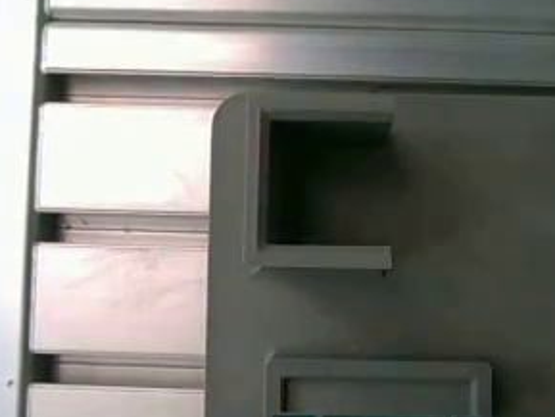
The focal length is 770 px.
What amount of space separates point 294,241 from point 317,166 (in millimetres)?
22

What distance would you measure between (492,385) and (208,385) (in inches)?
3.02

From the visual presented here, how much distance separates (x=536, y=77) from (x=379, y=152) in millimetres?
51

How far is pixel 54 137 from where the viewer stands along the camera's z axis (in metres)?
0.222

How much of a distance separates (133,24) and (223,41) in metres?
0.027

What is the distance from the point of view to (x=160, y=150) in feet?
0.720

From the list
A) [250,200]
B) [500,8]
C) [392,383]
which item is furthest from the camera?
[500,8]

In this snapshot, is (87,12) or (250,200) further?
(87,12)

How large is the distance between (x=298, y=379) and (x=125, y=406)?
2.09 inches

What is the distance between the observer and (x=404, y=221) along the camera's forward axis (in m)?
0.206

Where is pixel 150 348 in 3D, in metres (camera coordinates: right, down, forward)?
(-0.035, 0.039, 0.216)

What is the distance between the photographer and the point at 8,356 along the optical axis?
220 mm

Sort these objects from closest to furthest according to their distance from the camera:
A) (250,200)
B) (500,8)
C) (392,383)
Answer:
1. (250,200)
2. (392,383)
3. (500,8)

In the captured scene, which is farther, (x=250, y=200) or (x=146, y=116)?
(x=146, y=116)

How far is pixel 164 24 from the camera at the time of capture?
22.3 cm

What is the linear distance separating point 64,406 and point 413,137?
123 millimetres

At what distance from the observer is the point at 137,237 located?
22.1 centimetres

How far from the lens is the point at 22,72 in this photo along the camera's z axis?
22.4 cm

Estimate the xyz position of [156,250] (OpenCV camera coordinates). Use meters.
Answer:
(-0.034, 0.012, 0.218)

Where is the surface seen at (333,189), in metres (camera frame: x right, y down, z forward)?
(0.015, -0.005, 0.208)

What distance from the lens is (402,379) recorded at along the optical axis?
19.3 cm

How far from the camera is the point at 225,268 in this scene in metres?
0.209

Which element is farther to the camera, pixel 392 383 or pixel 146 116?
pixel 146 116
